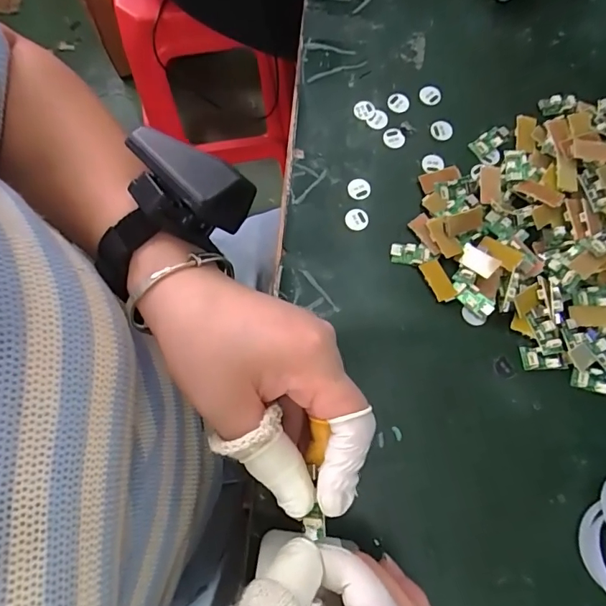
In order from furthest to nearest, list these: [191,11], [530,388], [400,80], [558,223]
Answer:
[191,11] > [400,80] > [558,223] > [530,388]

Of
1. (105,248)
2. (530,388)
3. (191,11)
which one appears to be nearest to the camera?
(105,248)

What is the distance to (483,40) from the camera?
1.290 feet

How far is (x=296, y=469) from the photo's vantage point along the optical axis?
0.21 metres

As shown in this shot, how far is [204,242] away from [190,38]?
680 mm

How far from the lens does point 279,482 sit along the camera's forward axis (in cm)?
20.8

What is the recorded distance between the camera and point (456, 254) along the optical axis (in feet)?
1.07

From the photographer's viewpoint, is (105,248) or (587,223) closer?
(105,248)

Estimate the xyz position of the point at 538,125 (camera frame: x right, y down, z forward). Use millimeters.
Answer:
(187, -141, 366)

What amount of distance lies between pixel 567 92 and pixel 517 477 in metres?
0.31

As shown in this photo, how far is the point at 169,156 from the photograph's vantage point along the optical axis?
0.23 meters

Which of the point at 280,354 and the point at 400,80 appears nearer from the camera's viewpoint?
the point at 280,354

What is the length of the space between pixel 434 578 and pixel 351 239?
0.740 feet

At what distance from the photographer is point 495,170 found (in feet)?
1.16

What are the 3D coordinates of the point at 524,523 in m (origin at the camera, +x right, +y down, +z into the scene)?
(0.139, 0.139, 0.290)

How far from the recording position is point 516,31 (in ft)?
1.32

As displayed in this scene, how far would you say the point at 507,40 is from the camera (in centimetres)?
39.8

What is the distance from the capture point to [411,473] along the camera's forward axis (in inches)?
11.60

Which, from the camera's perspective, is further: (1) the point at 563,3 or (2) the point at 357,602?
(1) the point at 563,3

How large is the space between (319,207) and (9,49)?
210 millimetres

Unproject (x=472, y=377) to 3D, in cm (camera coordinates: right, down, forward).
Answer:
(11.3, 5.0, 30.8)

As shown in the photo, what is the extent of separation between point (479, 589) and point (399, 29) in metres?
0.42

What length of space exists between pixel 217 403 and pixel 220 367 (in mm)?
17
